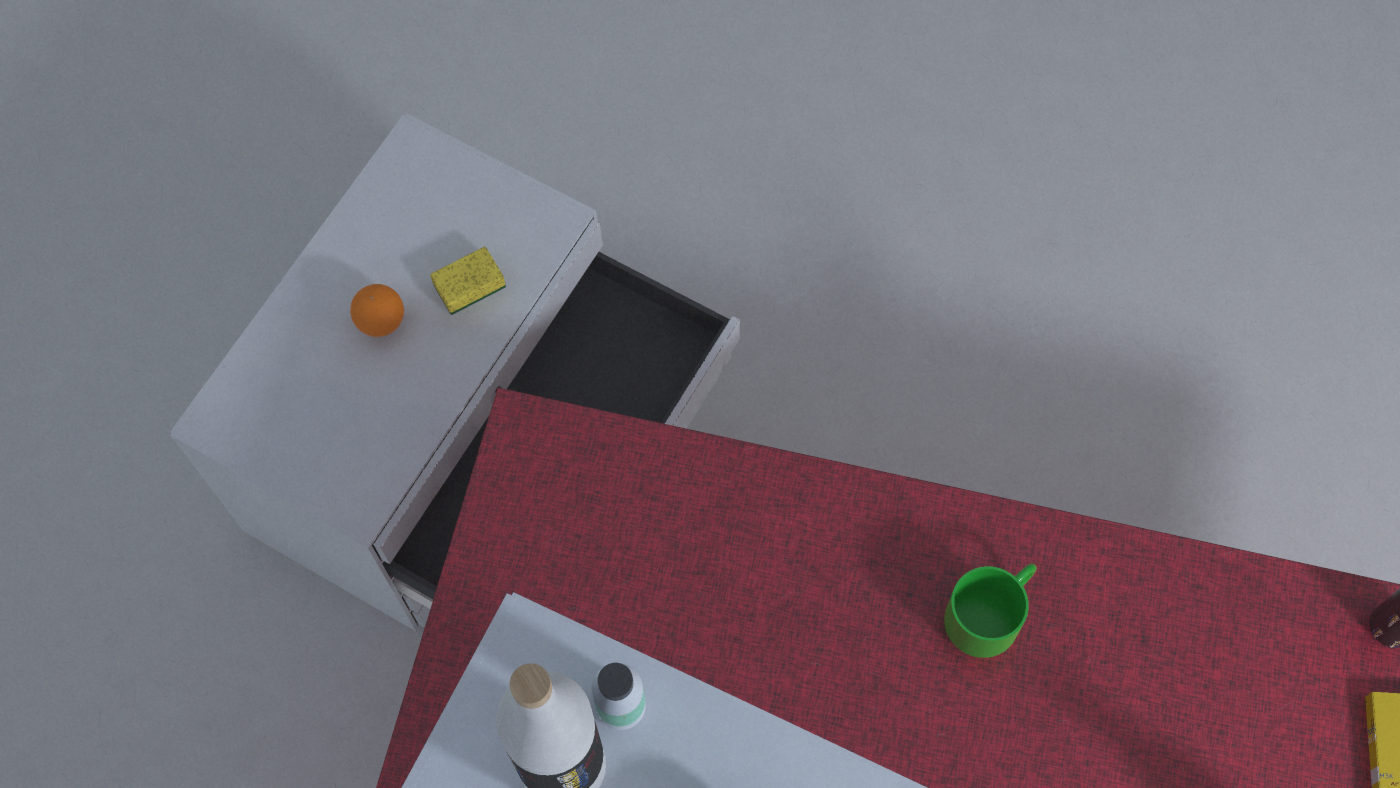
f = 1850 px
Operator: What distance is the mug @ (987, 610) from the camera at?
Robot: 2.17 metres or so.
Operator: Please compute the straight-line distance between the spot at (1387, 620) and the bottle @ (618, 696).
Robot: The distance is about 1.01 metres.
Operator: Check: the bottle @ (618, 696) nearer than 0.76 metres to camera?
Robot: Nope
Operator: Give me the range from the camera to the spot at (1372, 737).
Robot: I'd say 2.09 metres.
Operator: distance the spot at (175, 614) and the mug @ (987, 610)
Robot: About 1.30 metres apart.
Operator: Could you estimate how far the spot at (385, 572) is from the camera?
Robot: I'd estimate 2.52 metres.
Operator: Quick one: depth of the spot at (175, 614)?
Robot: The spot at (175, 614) sits about 2.80 metres away.
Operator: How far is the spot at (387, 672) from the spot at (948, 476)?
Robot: I'd say 0.91 metres.
